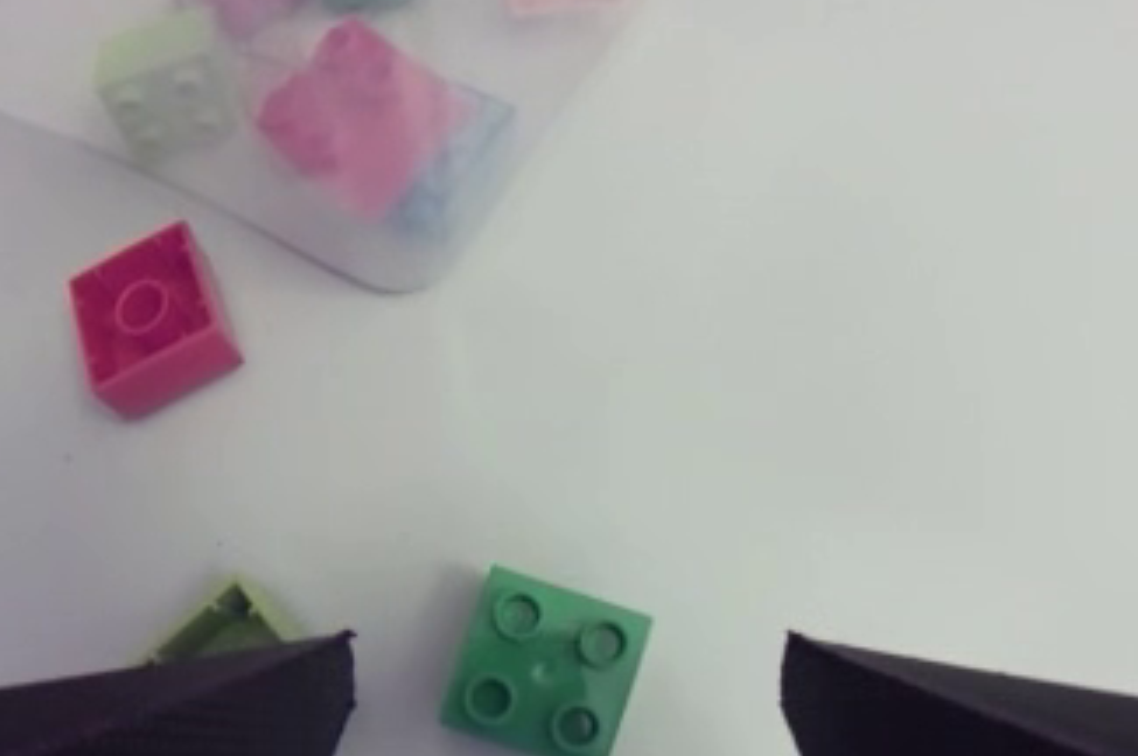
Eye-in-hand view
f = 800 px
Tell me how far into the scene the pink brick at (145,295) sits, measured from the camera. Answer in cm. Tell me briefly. In this image, the depth of the pink brick at (145,295) is roughly 15.6 cm.
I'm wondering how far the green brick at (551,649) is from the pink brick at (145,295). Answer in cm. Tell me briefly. Straight-line distance, the pink brick at (145,295) to the green brick at (551,649): 11.6 cm.
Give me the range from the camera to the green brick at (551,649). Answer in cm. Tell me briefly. Relative to the camera, the green brick at (551,649) sits at a depth of 14.1 cm.
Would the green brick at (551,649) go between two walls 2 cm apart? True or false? false
